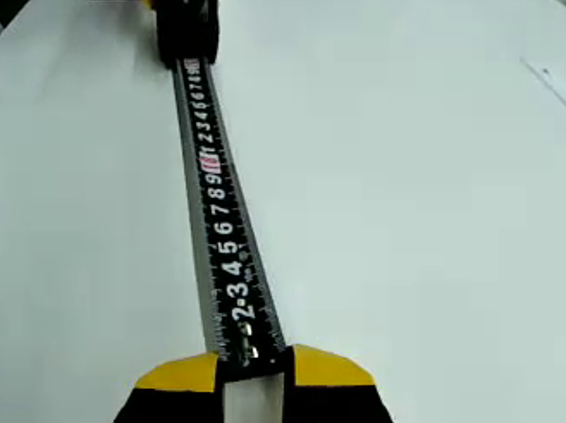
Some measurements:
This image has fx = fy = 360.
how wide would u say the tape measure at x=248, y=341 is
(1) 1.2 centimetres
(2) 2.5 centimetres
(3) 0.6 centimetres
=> (2) 2.5 centimetres
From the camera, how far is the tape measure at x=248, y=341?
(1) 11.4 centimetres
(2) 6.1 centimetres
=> (1) 11.4 centimetres
